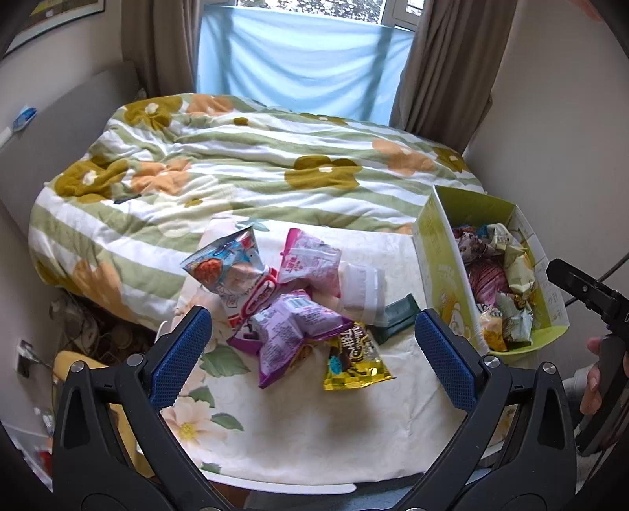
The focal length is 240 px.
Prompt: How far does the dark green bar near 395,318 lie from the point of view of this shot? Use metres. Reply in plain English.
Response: The camera is separated from the dark green bar near 395,318 by 0.34 metres.

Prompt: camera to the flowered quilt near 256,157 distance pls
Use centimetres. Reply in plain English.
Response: The estimated depth of the flowered quilt near 256,157 from the camera is 86 centimetres.

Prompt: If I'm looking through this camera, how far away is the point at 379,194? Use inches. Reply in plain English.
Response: The point at 379,194 has a depth from the camera of 32 inches.

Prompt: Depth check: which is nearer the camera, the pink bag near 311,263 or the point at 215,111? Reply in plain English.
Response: Looking at the pink bag near 311,263 and the point at 215,111, what sits nearer the lens is the pink bag near 311,263.

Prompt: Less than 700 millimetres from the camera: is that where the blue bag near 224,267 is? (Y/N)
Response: Y

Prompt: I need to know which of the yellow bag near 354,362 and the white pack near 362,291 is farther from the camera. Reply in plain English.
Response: Of the yellow bag near 354,362 and the white pack near 362,291, the one farther from the camera is the white pack.

